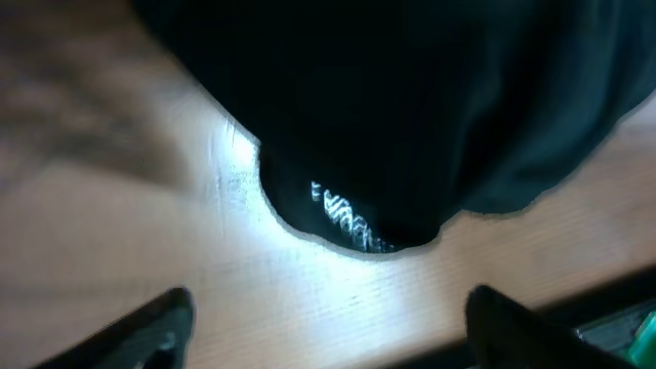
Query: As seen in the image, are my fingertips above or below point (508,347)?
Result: Above
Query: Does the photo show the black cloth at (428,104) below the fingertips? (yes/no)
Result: No
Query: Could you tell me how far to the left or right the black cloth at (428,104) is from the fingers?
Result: Right 3.2 cm
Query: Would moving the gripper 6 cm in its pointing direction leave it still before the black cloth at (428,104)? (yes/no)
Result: No
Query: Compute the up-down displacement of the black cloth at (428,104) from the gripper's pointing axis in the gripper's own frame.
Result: Up 4.9 cm
